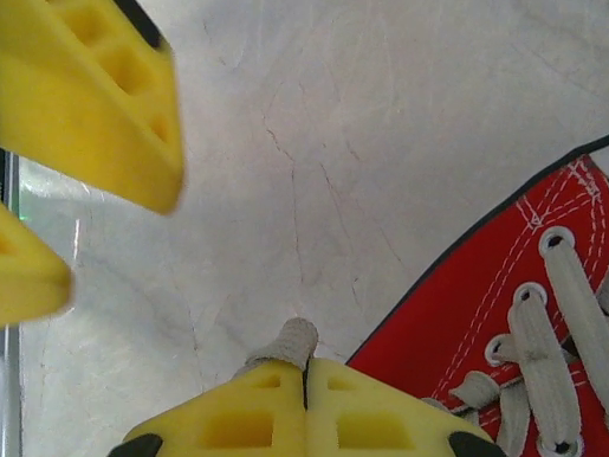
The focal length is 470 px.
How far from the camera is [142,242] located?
0.274 meters

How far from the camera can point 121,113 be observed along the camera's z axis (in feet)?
0.317

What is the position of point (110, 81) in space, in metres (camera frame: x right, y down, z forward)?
(-0.042, -0.032, 0.097)

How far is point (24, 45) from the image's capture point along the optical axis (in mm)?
98

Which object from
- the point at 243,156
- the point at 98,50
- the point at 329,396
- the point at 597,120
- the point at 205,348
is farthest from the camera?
the point at 243,156

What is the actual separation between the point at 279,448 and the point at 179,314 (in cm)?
19.1

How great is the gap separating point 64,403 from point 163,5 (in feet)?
0.903

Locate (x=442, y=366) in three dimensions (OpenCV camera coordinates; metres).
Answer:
(0.040, 0.040, 0.138)

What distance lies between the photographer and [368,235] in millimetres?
196

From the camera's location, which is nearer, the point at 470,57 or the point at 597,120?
the point at 597,120

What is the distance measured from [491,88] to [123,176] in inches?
5.73

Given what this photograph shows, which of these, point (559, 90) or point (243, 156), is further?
point (243, 156)

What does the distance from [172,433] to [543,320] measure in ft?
0.301

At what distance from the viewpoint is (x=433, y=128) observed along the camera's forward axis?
0.193 metres

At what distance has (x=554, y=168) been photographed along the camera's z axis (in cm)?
13.4

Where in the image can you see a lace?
[293, 341]

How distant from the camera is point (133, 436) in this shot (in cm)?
6.5

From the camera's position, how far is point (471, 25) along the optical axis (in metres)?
0.195
